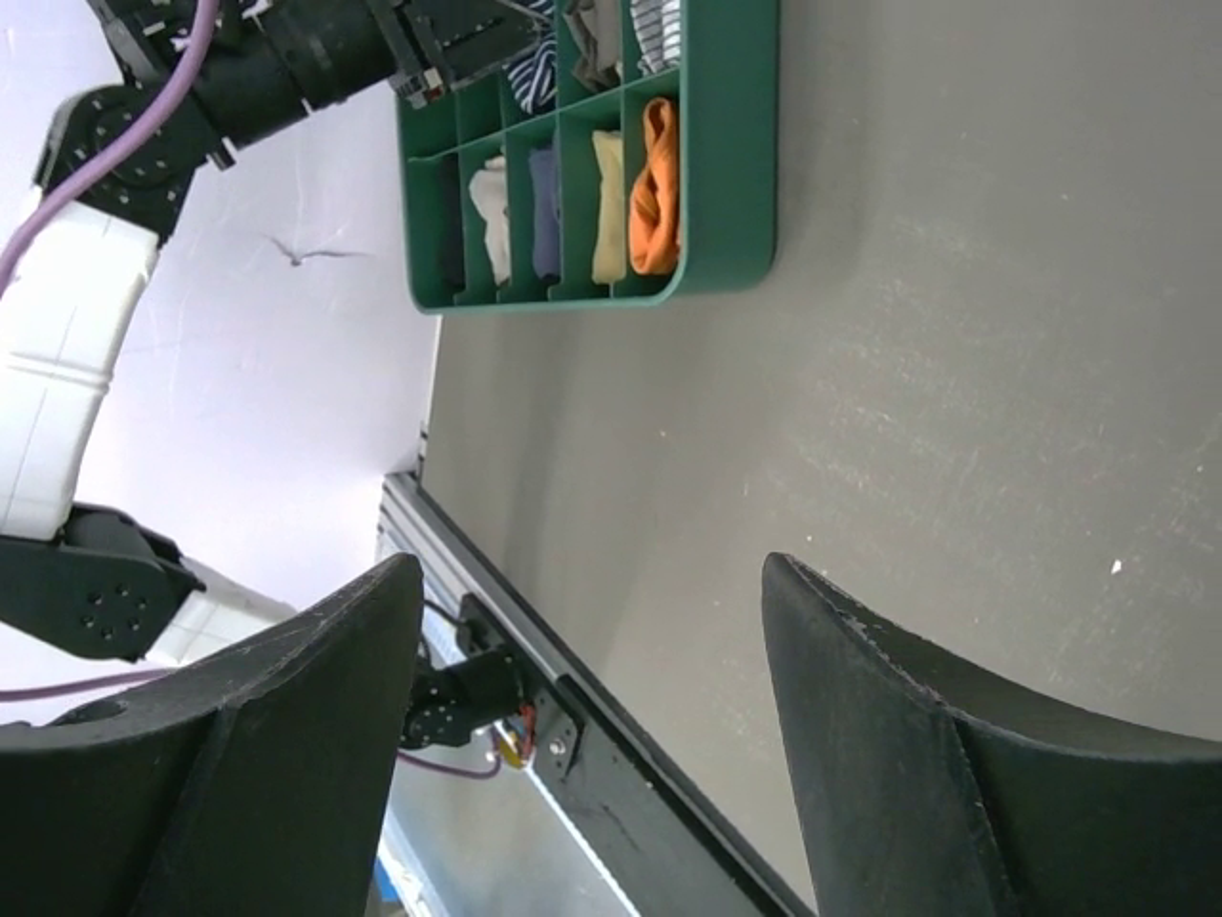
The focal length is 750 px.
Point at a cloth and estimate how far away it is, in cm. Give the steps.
Pixel: (655, 191)
Edges: (653, 100), (653, 274)
Apparent size = 274 - 100 = 174 px
Actual size: about 9.4 cm
Distance = focal length * actual size / apparent size = 750 * 9.4 / 174 = 40.5 cm
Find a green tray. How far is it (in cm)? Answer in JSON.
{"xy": [722, 86], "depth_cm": 37.1}
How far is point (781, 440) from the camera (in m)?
0.44
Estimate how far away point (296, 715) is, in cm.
8.5
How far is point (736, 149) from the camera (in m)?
0.38
